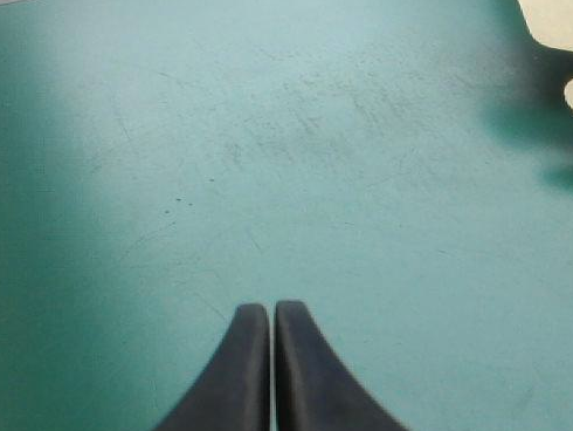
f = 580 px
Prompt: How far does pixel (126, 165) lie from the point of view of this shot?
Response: 44.0 centimetres.

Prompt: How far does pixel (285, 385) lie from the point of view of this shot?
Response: 9.2 centimetres.

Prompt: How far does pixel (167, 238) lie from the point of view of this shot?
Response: 38.0 centimetres.

